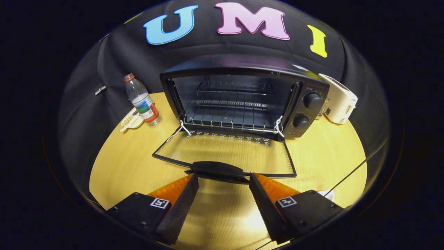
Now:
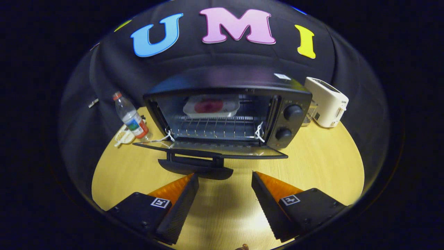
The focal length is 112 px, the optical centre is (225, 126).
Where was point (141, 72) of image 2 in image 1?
[151, 59]
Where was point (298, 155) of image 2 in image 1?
[310, 148]
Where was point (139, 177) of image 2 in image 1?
[145, 164]
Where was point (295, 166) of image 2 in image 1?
[306, 159]
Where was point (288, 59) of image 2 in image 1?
[301, 56]
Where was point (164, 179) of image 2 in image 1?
[173, 166]
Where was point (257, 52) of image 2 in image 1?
[271, 45]
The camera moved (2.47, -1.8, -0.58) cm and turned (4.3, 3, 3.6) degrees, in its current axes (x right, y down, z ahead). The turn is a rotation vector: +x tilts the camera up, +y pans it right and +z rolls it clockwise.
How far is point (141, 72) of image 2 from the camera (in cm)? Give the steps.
Same point in image 1: (151, 59)
Lens distortion: too large to triangulate
Depth by eye ≈ 46.4 cm
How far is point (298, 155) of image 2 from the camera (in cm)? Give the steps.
Same point in image 1: (310, 148)
Lens distortion: too large to triangulate
Depth by eye ≈ 24.0 cm
